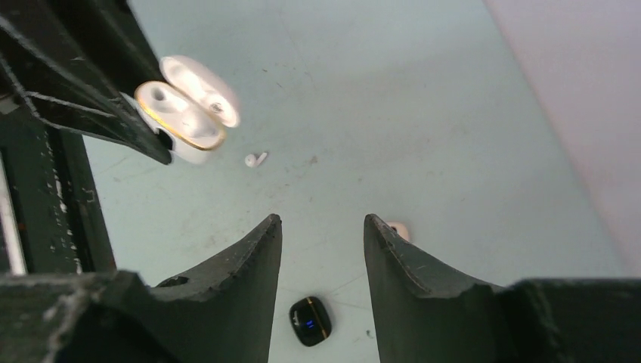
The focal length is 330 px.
What's the camera's distance to the point at 521,44?
Answer:
58.6 centimeters
Is the point at 254,316 nearer to the point the photo was taken from than the point at 82,324? Return a boolean.
Answer:
False
closer one? the point at 280,148 / the point at 409,57
Answer:
The point at 280,148
Estimate the camera's range to the point at 509,250.
Answer:
49.1 centimeters
dist the point at 280,148 to the point at 82,324?
Answer:
42.3 centimeters
What distance separates the point at 254,316 from the point at 246,103?
Answer:
40.4 centimeters
Camera-to-point at 246,103 range?
Answer:
45.6 centimeters
